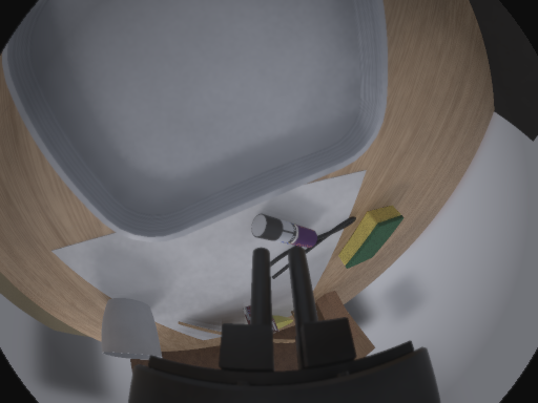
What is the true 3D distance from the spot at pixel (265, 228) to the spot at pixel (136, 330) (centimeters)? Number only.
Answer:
19.3
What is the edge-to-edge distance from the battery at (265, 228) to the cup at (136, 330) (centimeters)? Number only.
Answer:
17.9
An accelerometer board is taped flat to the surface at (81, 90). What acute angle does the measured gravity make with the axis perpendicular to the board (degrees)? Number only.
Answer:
0
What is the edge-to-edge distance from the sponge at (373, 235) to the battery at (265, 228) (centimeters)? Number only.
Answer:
8.1
